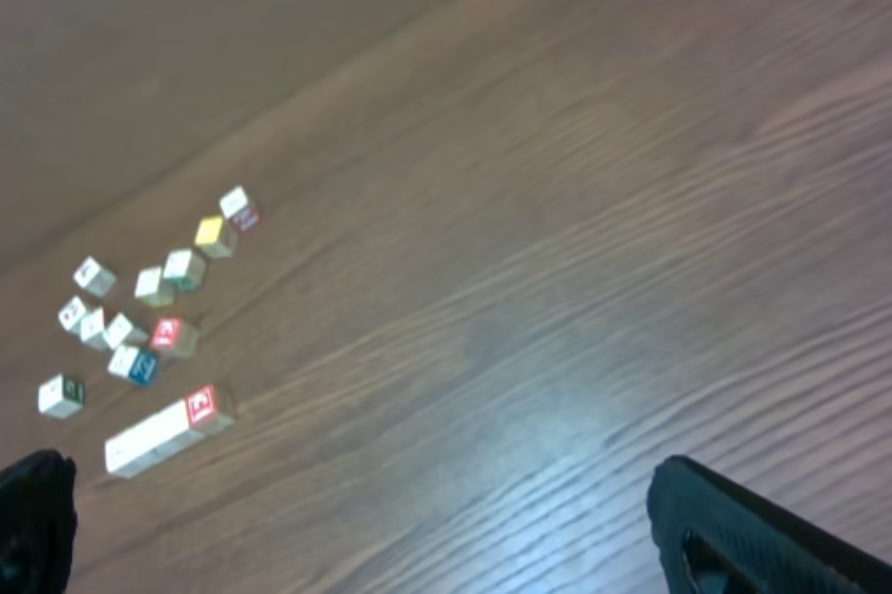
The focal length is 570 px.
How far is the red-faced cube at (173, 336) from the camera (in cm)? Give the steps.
Actual size ≈ 4.1 cm
Edges: (155, 331), (195, 344)
Size in pixels = sqrt((195 - 155)^2 + (344 - 331)^2) = 42 px
Depth = focal length * actual size / size in pixels = 570 * 4.1 / 42 = 55.6 cm
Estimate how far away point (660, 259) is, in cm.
43.3
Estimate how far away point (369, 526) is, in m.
0.425
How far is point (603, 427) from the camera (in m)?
0.393
